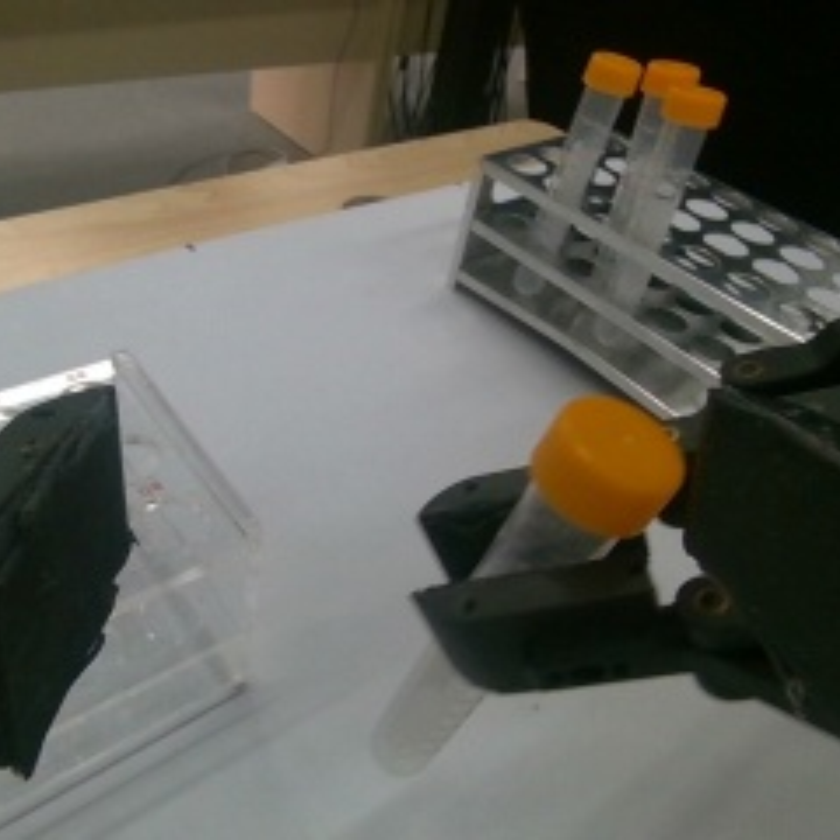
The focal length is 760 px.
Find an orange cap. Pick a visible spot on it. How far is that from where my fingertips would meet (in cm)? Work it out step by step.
Where the fingertips would meet: at (395, 433), depth ≈ 11.2 cm
Orange cap: at (603, 463), depth ≈ 11.0 cm
Ahead = object depth - fingertip depth = 11.0 - 11.2 = -0.2 cm
Right of the fingertips ≈ 3.0 cm
Down from the fingertips ≈ 0.4 cm
Straight-line distance = √(ahead² + right² + down²) = √((-0.2)² + 3.0² + 0.4²) = 3.0 cm
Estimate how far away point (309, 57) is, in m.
1.649
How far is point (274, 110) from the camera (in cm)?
222.3
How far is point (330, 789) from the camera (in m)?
0.209
